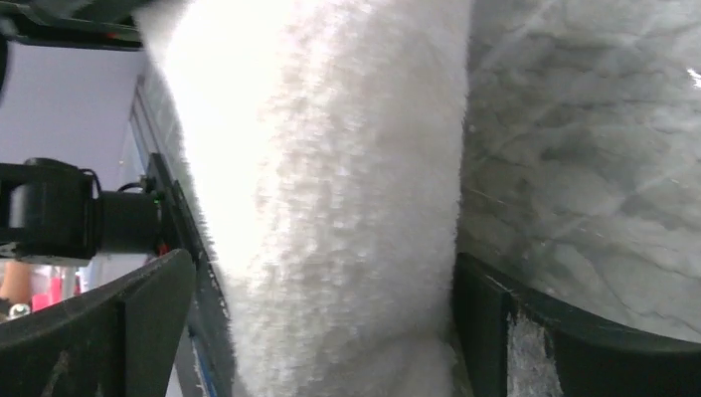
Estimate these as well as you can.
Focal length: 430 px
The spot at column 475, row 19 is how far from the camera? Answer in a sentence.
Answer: The camera sees the spot at column 475, row 19 at a depth of 6.3 in.
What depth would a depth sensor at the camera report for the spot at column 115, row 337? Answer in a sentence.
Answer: The estimated depth of the spot at column 115, row 337 from the camera is 3.7 in.
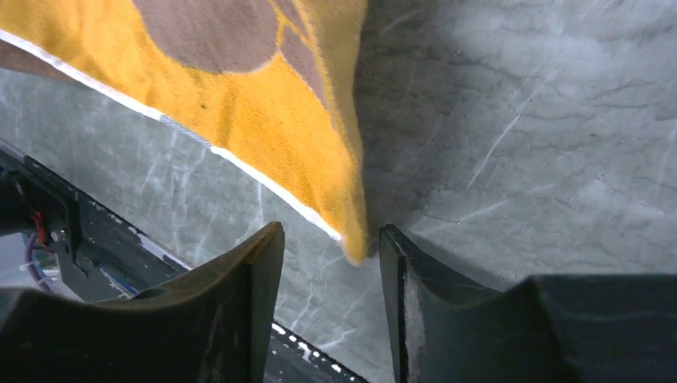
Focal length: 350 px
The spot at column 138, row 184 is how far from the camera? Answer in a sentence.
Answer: The camera sees the spot at column 138, row 184 at a depth of 10.4 in.
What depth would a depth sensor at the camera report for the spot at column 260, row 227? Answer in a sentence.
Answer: The estimated depth of the spot at column 260, row 227 from the camera is 8.0 in.
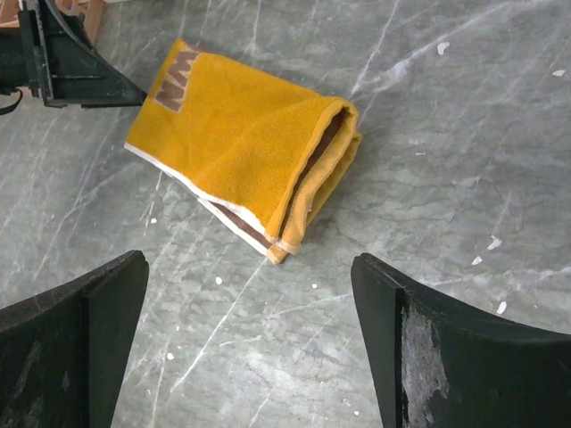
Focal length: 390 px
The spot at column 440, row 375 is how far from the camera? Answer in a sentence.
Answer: The camera sees the spot at column 440, row 375 at a depth of 3.0 in.
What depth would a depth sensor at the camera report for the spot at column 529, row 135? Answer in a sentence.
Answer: The estimated depth of the spot at column 529, row 135 from the camera is 10.1 in.
